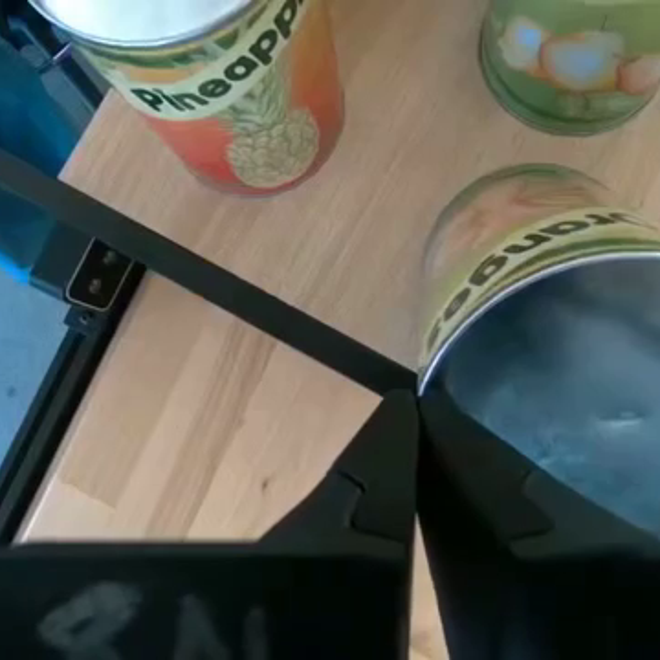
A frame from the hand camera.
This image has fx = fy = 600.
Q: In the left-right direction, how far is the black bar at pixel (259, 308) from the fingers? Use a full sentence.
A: To line the gripper up with the black bar at pixel (259, 308), it needs to move 3.7cm left.
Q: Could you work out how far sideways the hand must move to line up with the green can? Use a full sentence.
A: The left-right offset of the green can with respect to the end effector is 5.6cm right.
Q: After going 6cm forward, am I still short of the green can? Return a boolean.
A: true
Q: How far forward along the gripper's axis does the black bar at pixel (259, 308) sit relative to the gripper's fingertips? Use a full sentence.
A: In the pointing direction, the distance still to close between the jaws and the black bar at pixel (259, 308) is 7.5cm.
